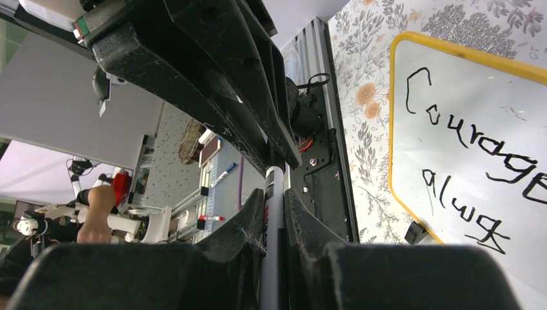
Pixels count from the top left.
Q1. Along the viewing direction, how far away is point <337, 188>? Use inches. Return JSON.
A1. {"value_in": 18.6}

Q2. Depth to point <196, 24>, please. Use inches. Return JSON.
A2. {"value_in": 4.2}

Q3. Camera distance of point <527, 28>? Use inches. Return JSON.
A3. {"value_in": 12.6}

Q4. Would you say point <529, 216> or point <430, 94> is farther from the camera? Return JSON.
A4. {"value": "point <430, 94>"}

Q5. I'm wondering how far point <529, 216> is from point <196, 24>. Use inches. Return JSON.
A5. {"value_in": 9.3}

